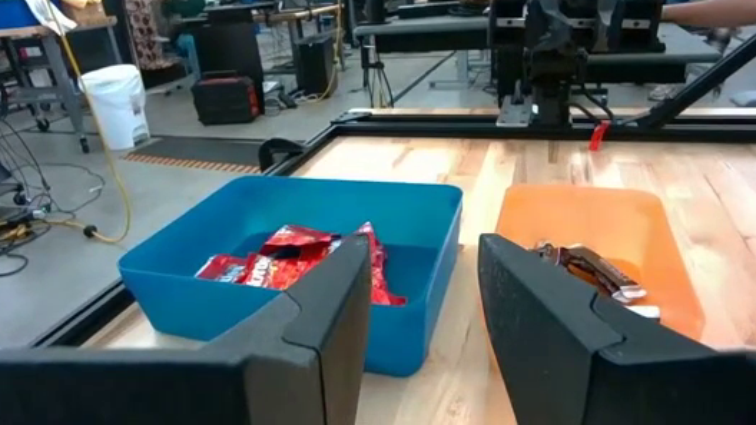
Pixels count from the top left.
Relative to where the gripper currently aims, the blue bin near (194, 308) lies 15.5 centimetres to the left and 16.2 centimetres down.
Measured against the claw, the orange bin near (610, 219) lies right.
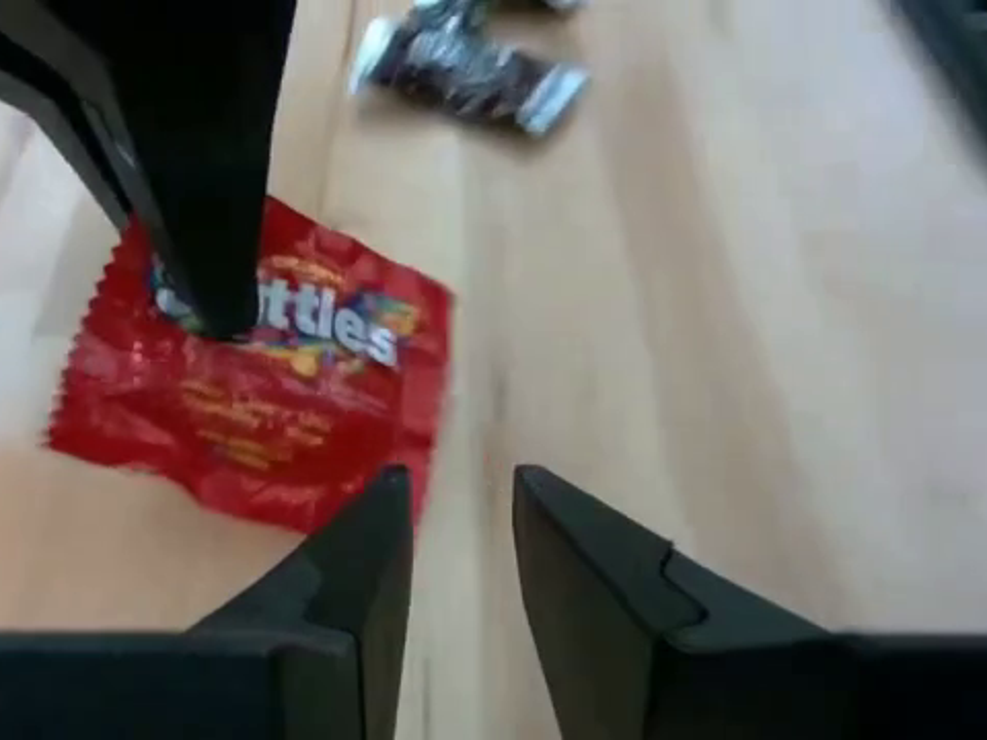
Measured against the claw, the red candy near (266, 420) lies left.
